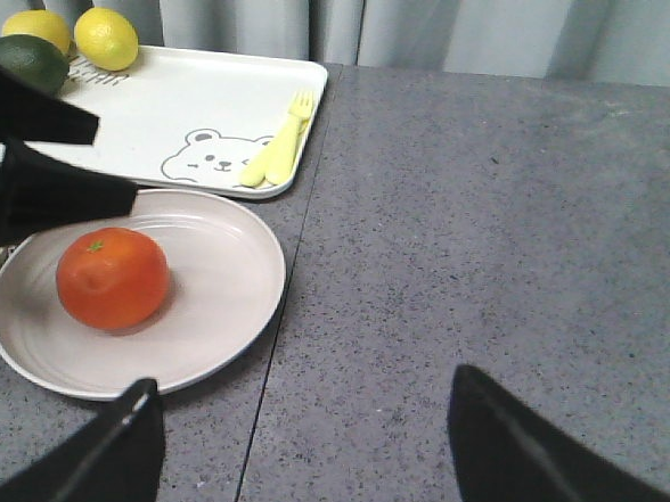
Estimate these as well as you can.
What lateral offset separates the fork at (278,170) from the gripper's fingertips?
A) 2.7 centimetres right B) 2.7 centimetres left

B

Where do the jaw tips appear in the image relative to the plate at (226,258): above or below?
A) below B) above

A

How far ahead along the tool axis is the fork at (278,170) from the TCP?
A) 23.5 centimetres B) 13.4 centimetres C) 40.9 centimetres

C

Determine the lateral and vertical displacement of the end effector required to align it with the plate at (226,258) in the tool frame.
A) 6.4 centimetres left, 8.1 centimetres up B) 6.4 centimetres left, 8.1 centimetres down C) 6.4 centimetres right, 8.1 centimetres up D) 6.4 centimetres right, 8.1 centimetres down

B

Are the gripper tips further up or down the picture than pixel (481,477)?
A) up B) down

A

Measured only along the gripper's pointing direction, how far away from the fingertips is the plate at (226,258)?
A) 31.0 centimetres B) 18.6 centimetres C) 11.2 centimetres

A

